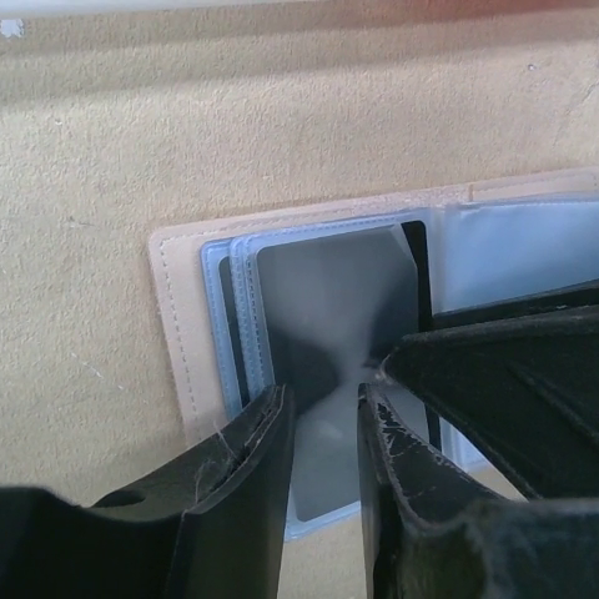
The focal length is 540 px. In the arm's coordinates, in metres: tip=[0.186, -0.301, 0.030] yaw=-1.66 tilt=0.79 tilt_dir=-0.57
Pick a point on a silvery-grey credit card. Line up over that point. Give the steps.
Silvery-grey credit card: pixel (333, 292)
Going straight down, the gripper lands at: (306, 381)
Error right in the image ≈ 0.009 m
Error up in the image ≈ 0.027 m
Image right, in the arm's axes = (cos(yaw), sin(yaw)) = (cos(-1.66), sin(-1.66)) = (-0.089, -0.996)
Image up, in the arm's axes = (-sin(yaw), cos(yaw)) = (0.996, -0.089)
Move = error right × image right + error up × image up = 0.009 × (-0.089, -0.996) + 0.027 × (0.996, -0.089) = (0.026, -0.011) m
Goal = tip + move = (0.186, -0.301) + (0.026, -0.011) = (0.212, -0.312) m
Length of the move = √(0.026² + (-0.011)²) = 0.028 m
Lined up before the move (within 0.02 m)? 0.028 ≥ 0.02, so no
